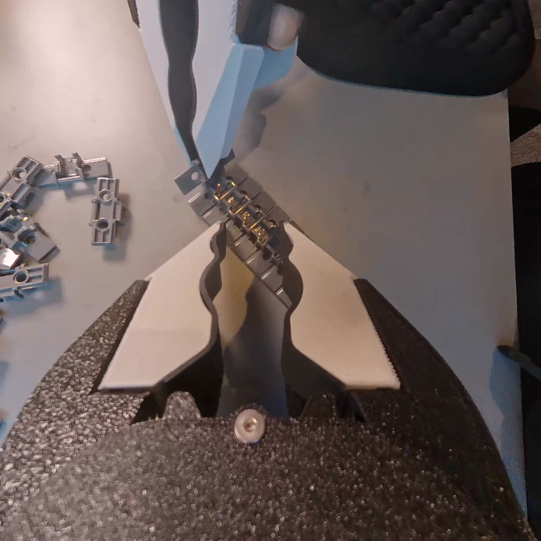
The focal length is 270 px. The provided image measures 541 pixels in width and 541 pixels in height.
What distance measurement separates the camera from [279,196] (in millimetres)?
165

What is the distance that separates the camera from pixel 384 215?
175 millimetres

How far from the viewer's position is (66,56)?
15.3 centimetres

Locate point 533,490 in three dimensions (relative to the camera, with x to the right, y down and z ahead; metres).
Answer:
(0.141, 0.117, 0.162)

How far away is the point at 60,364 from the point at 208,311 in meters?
0.039

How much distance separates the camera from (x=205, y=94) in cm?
10.6

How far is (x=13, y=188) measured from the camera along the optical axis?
13.3 centimetres

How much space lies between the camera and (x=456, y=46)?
0.178 metres

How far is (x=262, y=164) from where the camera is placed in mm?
166

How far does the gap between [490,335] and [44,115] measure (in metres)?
0.296

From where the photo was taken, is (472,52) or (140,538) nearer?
(140,538)

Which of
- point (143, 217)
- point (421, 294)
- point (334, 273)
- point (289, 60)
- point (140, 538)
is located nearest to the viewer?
point (140, 538)

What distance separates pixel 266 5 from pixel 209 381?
0.121 meters

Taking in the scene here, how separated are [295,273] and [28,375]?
139 mm

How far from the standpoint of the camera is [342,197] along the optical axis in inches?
6.76

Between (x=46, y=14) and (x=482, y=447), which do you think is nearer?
(x=482, y=447)

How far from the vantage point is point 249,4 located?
0.262 feet

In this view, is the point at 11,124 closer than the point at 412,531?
No

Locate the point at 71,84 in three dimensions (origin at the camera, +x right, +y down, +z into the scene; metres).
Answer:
(-0.120, -0.113, 0.151)

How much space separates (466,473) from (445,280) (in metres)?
0.145

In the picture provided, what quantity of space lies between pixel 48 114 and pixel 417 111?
23.8cm

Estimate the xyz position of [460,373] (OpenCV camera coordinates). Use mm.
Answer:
(109, 59, 168)

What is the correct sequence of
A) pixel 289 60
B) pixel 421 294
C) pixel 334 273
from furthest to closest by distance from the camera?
pixel 421 294
pixel 289 60
pixel 334 273
